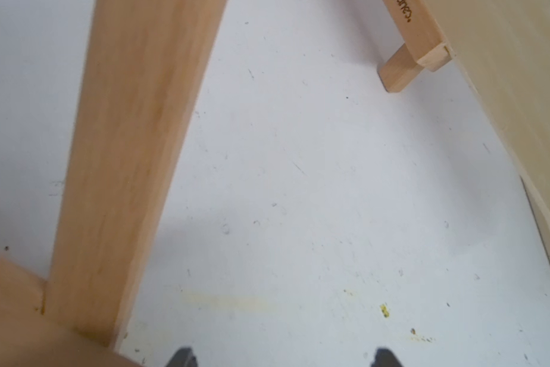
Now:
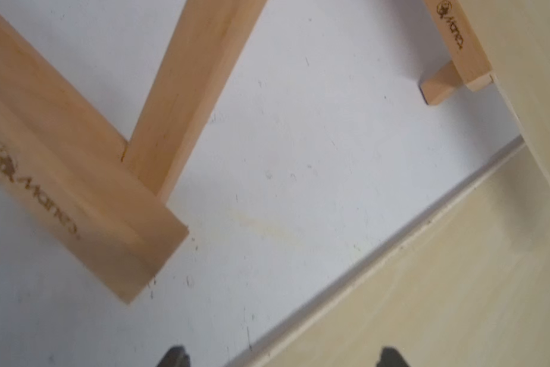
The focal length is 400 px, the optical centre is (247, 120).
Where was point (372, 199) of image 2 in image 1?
[353, 223]
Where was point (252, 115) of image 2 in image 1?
[194, 157]
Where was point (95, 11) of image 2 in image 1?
out of view
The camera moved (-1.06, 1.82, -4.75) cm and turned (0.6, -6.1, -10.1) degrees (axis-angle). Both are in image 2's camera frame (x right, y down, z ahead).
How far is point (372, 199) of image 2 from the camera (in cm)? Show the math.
In image 1: (353, 223)
Lens distortion: small, but non-square pixels can throw off triangulation
Estimated depth ~ 25.7 cm
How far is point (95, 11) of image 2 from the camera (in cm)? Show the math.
In image 1: out of view, so can't triangulate
Estimated depth ~ 21.9 cm
